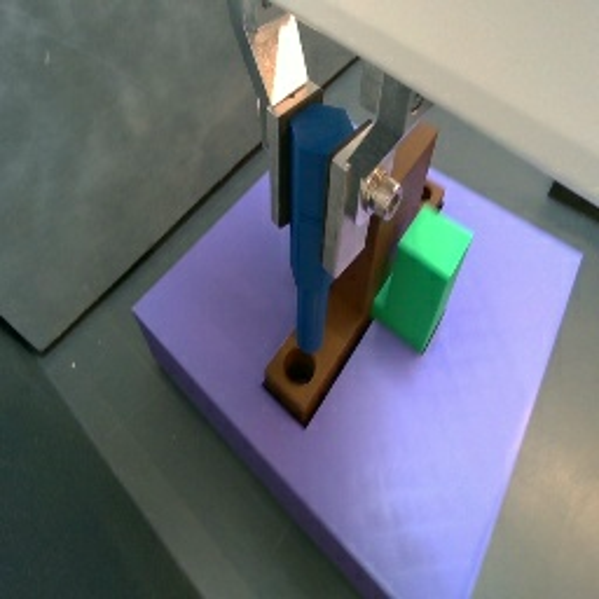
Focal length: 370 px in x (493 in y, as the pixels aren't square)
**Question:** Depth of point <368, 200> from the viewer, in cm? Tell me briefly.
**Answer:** Along the camera's viewing axis, point <368, 200> is 11 centimeters out.

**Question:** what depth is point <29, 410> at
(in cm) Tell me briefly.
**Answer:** Looking through the camera, point <29, 410> is about 22 centimeters away.

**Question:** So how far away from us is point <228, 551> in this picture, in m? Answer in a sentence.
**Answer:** The estimated depth of point <228, 551> from the camera is 0.23 meters.

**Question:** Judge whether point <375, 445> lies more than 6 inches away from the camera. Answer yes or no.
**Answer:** Yes.

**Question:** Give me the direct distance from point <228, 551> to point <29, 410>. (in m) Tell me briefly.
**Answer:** The distance from point <228, 551> to point <29, 410> is 0.14 meters.

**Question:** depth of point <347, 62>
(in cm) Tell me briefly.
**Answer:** Along the camera's viewing axis, point <347, 62> is 49 centimeters out.

